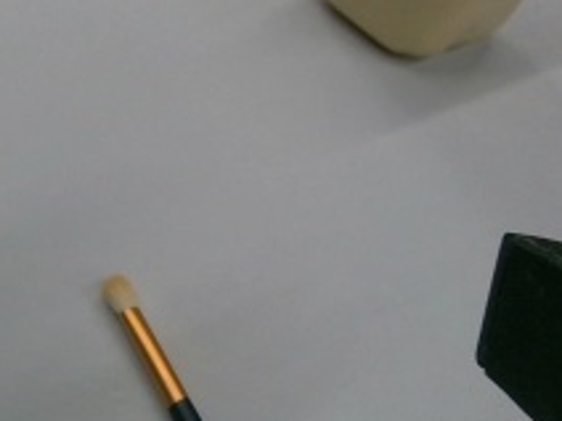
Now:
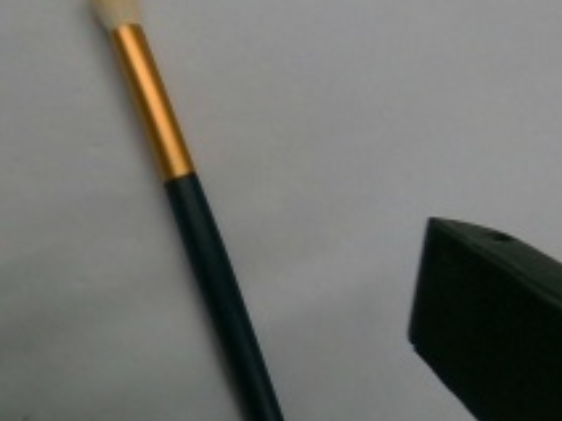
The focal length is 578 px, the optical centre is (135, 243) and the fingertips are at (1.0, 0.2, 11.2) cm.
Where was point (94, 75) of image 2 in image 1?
[110, 343]
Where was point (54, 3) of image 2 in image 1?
[79, 301]
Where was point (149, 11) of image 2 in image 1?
[144, 299]
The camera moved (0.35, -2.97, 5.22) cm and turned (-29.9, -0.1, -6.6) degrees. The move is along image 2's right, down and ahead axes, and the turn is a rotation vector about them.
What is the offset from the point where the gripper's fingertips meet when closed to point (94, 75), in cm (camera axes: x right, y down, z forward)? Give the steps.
Same point in image 1: (110, 343)
Lens distortion: small
With the camera's turn undone = (110, 343) rotated by (29.9, 0.1, 6.6) degrees = (116, 29)
Disparity in y = 29 - 75 = -46 px
Pixels from centre = 29 - 243 = -214 px
Depth = (focal length * move down - pixels from centre * move ahead) / disparity = (578 * (-2.97) - (-214) * 5.22) / (-46) = (-1716.66 - (-1117.08)) / (-46) = -599.58 / (-46) = 13.0 cm
Right of the camera = (x - centre x) * depth / focal length = (94 - 135) * 13.0 / 578 = -0.9 cm
Down from the camera = (y - centre y) * depth / focal length = (75 - 243) * 13.0 / 578 = -3.8 cm
Offset = (right, down, depth) - fingertips = (-0.9, -3.8, 13.0) - (1.0, 0.2, 11.2) = (-1.9, -4.0, 1.8) cm
Would the fingertips close on that exact spot? no
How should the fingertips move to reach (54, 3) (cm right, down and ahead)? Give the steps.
Same point in image 1: (79, 301)
Lens distortion: small
With the camera's turn undone = (79, 301) rotated by (29.9, 0.1, 6.6) degrees = (87, -24)
Disparity in x = 87 - 54 = 33 px
Pixels from centre = 87 - 135 = -48 px
Depth = (focal length * move right - pixels from centre * move ahead) / disparity = (578 * 0.35 - (-48) * 5.22) / 33 = (202.3 - (-250.56)) / 33 = 452.86 / 33 = 13.7 cm
Right of the camera = (x - centre x) * depth / focal length = (54 - 135) * 13.7 / 578 = -1.9 cm
Down from the camera = (y - centre y) * depth / focal length = (3 - 243) * 13.7 / 578 = -5.7 cm
Offset = (right, down, depth) - fingertips = (-1.9, -5.7, 13.7) - (1.0, 0.2, 11.2) = (-2.9, -5.9, 2.5) cm
Would the fingertips close on that exact spot? no
